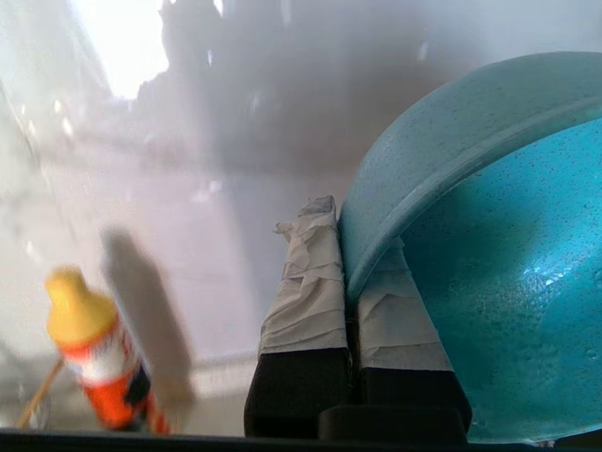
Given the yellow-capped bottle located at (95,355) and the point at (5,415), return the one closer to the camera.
The yellow-capped bottle located at (95,355).
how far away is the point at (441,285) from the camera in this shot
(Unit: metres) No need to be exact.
0.19m.
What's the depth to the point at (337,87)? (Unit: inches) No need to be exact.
15in.
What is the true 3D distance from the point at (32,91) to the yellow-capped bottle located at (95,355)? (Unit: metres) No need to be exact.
0.23m.
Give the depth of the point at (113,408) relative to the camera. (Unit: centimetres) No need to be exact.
37cm.
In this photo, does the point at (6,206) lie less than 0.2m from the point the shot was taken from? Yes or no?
No.
